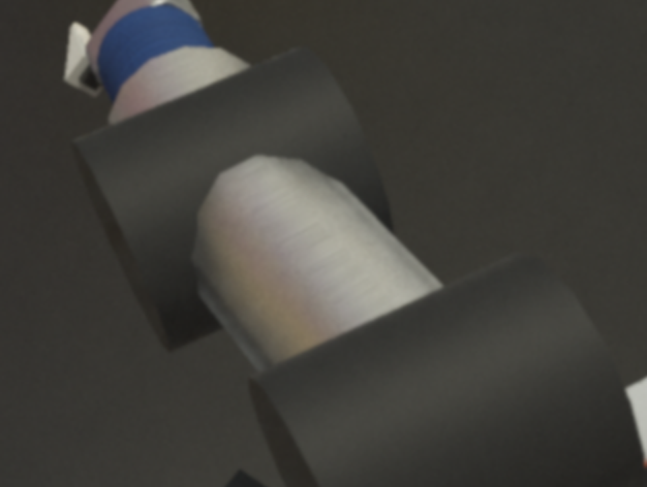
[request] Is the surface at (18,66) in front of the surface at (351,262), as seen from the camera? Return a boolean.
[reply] False
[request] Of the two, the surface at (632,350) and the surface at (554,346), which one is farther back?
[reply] surface at (632,350)
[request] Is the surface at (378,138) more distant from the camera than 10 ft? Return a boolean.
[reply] False
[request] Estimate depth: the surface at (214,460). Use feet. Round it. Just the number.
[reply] 6
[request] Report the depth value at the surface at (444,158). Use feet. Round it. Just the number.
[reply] 7
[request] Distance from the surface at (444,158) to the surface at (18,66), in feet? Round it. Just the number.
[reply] 2
